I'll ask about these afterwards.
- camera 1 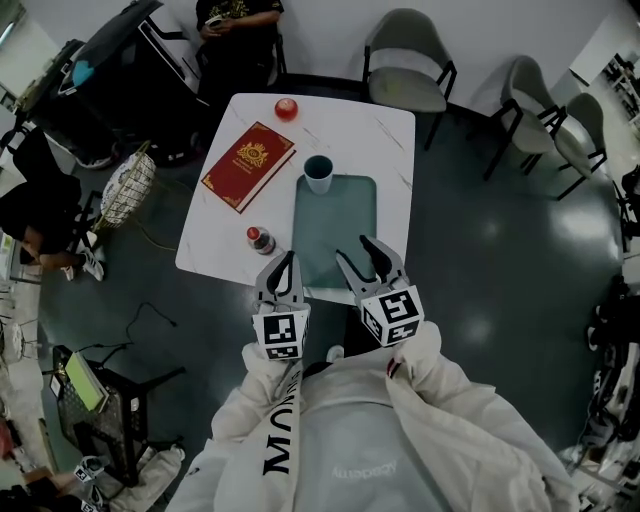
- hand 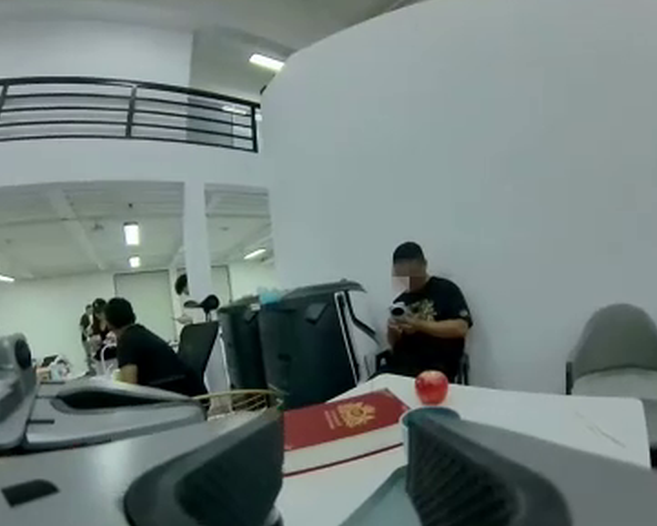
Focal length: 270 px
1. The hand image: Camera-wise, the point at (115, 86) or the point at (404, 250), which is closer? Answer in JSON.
{"estimate": "point at (404, 250)"}
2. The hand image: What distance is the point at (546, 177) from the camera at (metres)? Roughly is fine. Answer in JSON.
{"estimate_m": 1.0}
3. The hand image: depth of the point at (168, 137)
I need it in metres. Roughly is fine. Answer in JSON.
{"estimate_m": 2.9}
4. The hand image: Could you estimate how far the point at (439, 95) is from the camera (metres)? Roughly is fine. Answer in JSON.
{"estimate_m": 1.4}
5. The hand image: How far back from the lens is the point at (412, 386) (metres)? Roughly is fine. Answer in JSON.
{"estimate_m": 0.7}
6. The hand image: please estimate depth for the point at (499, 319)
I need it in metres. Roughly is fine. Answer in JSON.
{"estimate_m": 1.2}
